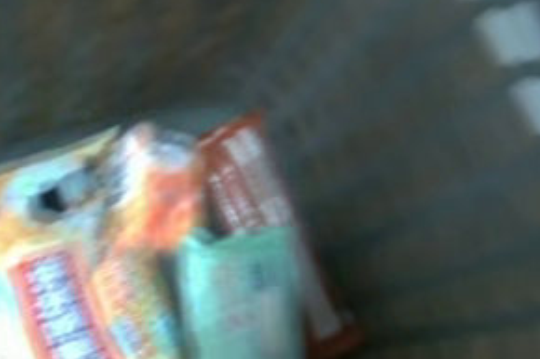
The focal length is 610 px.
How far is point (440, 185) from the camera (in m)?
0.319
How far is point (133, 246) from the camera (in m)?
0.371
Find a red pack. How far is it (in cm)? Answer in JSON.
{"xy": [244, 186], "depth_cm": 41.6}
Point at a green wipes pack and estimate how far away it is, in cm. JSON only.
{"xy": [241, 276], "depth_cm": 37.9}
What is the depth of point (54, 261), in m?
0.347
